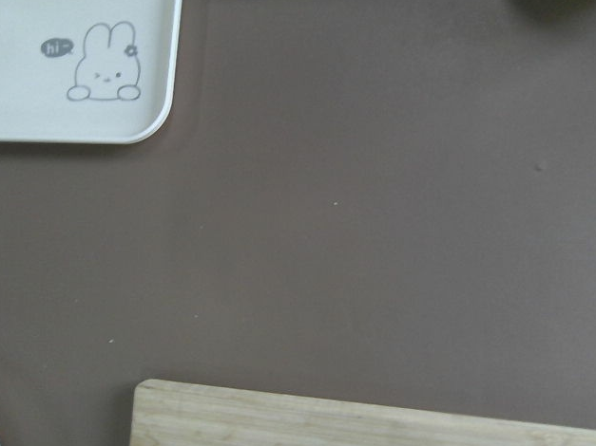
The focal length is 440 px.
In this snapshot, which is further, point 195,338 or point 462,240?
point 195,338

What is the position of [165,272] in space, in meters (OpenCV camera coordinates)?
(-0.092, 0.035, 0.307)

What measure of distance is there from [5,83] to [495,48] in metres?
0.364

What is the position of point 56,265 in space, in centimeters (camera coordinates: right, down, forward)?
(-17.6, 3.1, 32.1)

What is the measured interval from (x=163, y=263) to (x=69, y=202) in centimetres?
8.8

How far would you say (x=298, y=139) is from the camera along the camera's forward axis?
0.302m

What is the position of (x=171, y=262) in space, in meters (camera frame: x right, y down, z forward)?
(-0.088, 0.028, 0.307)

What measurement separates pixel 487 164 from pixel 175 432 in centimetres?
25.9

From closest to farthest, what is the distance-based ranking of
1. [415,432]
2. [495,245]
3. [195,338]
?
[415,432], [495,245], [195,338]

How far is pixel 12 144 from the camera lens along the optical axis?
0.339 meters

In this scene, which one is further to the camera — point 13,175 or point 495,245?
point 13,175

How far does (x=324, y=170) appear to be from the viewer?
0.297 m

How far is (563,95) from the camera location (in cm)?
27.8

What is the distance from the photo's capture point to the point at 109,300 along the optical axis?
0.311 m

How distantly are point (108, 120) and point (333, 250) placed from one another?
19.2 cm

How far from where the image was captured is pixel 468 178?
0.281m

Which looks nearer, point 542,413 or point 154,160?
point 542,413

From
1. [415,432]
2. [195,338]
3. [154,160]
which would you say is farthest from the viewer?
[154,160]

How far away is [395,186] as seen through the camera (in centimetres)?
28.8

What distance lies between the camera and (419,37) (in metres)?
0.297

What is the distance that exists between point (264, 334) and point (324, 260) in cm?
6.3

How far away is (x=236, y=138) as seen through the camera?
31.0cm

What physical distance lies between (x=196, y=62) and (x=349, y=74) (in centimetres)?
11.3
